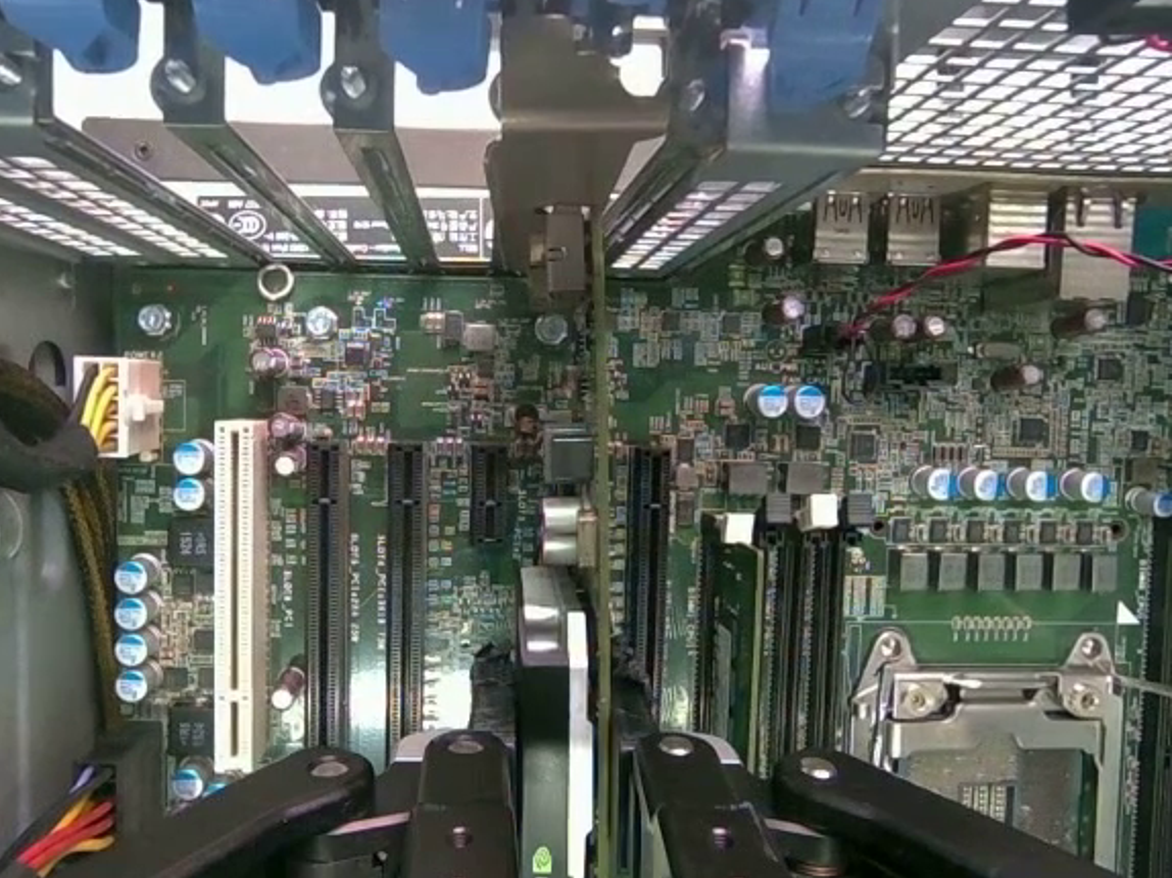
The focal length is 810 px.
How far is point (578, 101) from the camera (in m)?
0.098
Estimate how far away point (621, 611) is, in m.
0.209
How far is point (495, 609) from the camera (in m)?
0.209
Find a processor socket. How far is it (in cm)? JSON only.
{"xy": [1019, 744], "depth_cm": 21.3}
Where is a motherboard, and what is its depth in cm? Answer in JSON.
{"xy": [889, 533], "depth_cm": 21.2}
